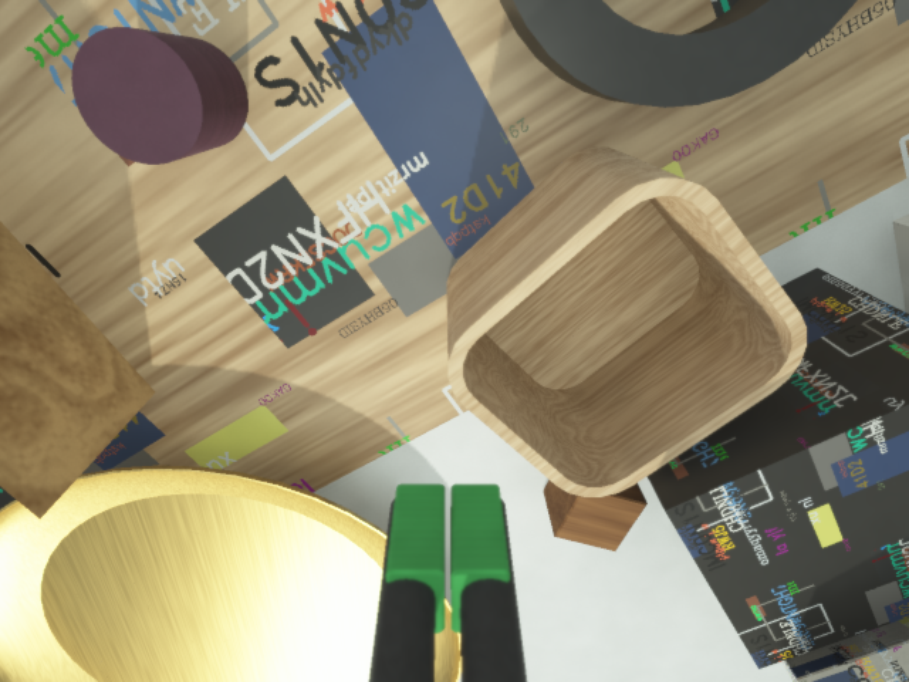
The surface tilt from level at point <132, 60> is 0°.
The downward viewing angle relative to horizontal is 63°.
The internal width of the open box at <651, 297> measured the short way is 72 mm.
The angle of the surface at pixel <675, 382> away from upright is 0°.
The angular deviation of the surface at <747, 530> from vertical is 90°.
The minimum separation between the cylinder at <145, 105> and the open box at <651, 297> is 89 mm.
